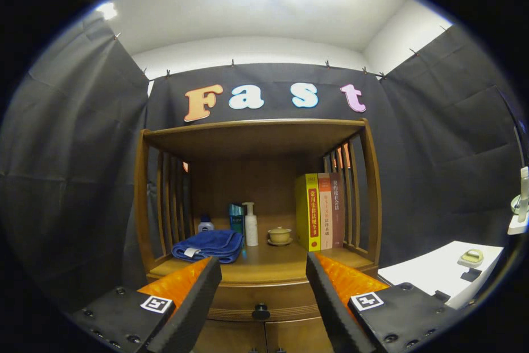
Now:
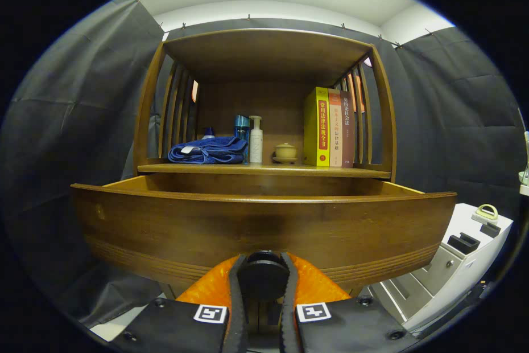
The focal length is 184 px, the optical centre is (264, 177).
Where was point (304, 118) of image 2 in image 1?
[295, 199]
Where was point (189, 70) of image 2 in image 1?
[177, 156]
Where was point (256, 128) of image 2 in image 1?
[249, 214]
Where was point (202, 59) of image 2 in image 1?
[189, 148]
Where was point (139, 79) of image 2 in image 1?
[127, 143]
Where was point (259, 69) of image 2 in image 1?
[247, 152]
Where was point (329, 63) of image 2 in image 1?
[318, 142]
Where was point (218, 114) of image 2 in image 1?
[211, 197]
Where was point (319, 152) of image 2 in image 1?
[311, 239]
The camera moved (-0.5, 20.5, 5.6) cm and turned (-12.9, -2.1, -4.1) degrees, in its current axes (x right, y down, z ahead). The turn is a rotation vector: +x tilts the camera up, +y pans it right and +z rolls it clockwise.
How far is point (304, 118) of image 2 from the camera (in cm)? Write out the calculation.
Match in image 1: (295, 199)
Lens distortion: too large to triangulate
Depth by eye ≈ 67.8 cm
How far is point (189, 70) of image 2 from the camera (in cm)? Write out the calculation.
Match in image 1: (177, 156)
Lens distortion: too large to triangulate
Depth by eye ≈ 52.4 cm
